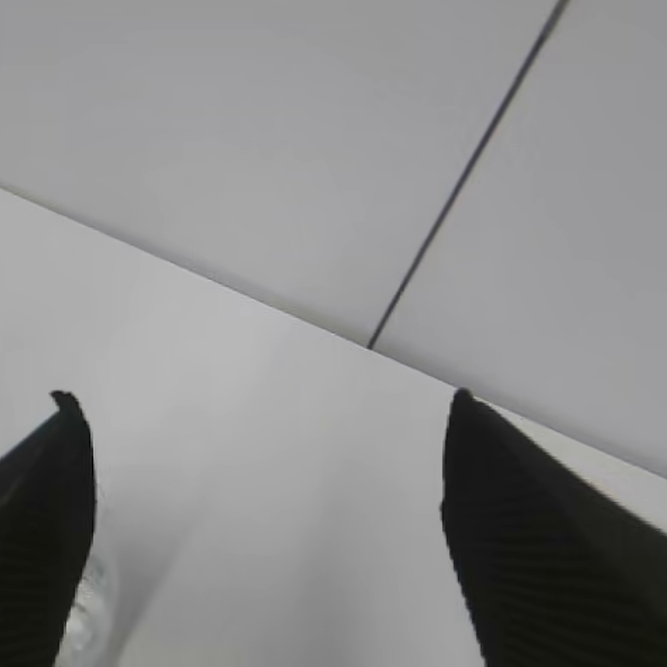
[INFO] end effector tip to the bottle at 92,611 distance: 258 mm
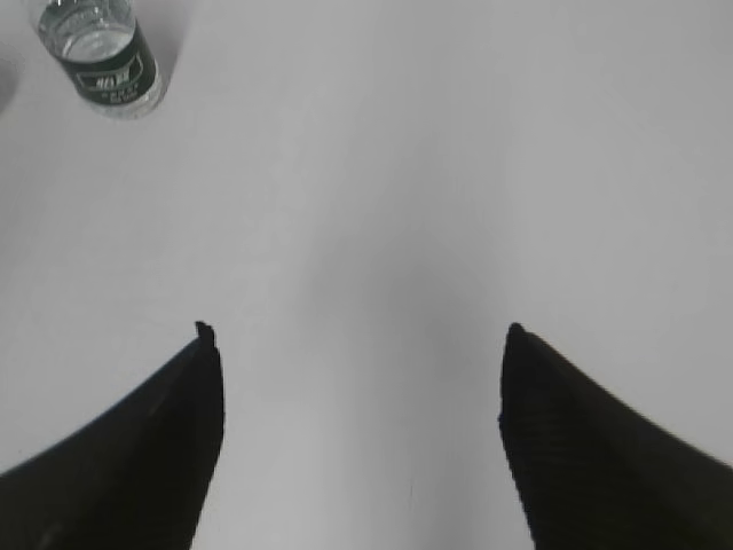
[INFO] end effector tip to the bottle at 107,59 distance: 349 mm
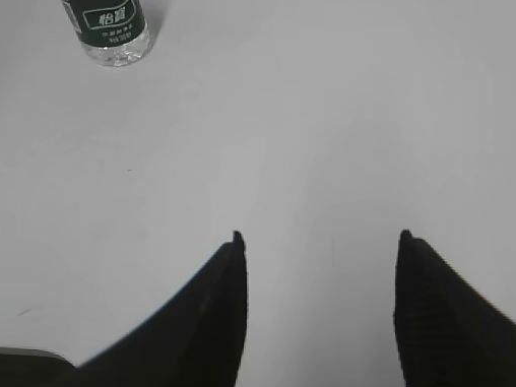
[INFO] end effector tip to the bottle at 100,7 distance: 361 mm
